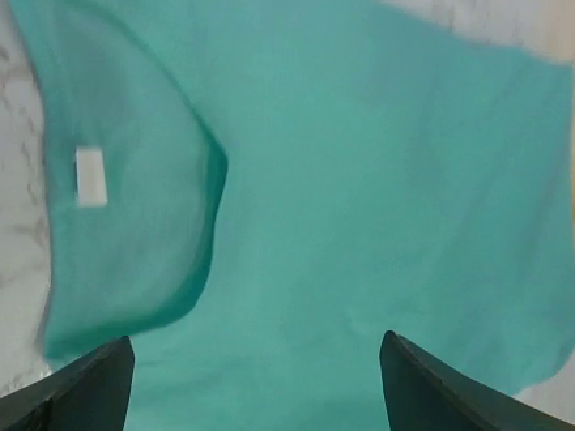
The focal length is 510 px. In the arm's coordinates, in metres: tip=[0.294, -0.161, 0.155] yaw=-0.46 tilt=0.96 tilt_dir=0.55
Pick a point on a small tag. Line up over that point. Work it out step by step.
Small tag: pixel (88, 158)
Going straight down, the gripper lands at: (94, 299)
Offset right in the picture ~ -0.002 m
Offset up in the picture ~ 0.069 m
Picture right, in the arm's axes = (cos(yaw), sin(yaw)) = (cos(-0.46), sin(-0.46)) = (0.896, -0.444)
Picture up, in the arm's axes = (-sin(yaw), cos(yaw)) = (0.444, 0.896)
Move = offset right * picture right + offset up * picture up = -0.002 * (0.896, -0.444) + 0.069 * (0.444, 0.896) = (0.029, 0.063) m
Goal = tip + move = (0.294, -0.161) + (0.029, 0.063) = (0.323, -0.098) m
Length of the move = sqrt(0.029**2 + 0.063**2) = 0.069 m
Already lined up (within 0.02 m)? 0.069 >= 0.02, so no
